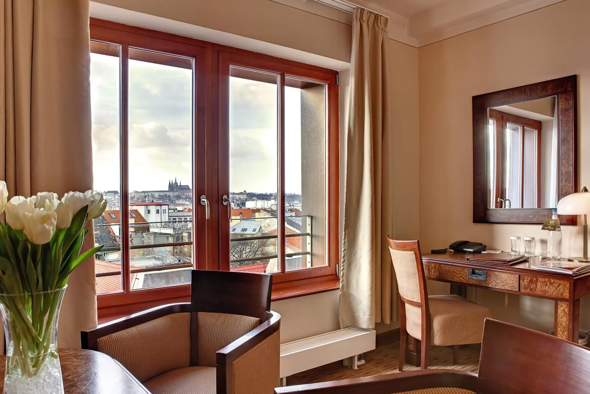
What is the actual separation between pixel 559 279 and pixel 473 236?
982 mm

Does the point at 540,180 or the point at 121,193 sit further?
the point at 540,180

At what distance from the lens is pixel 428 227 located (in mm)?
3366

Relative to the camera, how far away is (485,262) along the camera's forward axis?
2462 millimetres

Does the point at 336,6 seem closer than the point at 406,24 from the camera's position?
Yes

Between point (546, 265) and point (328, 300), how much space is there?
1.37 meters

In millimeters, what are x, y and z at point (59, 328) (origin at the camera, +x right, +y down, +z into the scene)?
(-991, 554, 1648)

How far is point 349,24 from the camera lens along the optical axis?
9.65ft

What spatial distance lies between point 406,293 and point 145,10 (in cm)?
223

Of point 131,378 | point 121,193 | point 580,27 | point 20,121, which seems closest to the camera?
point 131,378

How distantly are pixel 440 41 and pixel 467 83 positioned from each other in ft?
1.46

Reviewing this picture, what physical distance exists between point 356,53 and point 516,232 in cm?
171

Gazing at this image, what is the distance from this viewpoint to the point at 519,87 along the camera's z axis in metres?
2.83

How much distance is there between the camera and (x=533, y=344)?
86 centimetres

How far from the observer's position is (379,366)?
280cm

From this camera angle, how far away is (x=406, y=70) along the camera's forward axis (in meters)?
3.35

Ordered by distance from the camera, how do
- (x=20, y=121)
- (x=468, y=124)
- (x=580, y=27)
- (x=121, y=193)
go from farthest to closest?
1. (x=468, y=124)
2. (x=580, y=27)
3. (x=121, y=193)
4. (x=20, y=121)

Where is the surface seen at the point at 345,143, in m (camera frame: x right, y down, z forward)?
(0.37, -0.39, 2.89)

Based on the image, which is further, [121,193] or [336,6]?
[336,6]

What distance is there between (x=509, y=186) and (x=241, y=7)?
2.19 m

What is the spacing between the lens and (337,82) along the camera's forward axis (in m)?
3.09

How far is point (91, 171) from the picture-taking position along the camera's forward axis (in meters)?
1.76

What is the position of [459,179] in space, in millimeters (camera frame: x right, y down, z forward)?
(1305, -137, 3177)
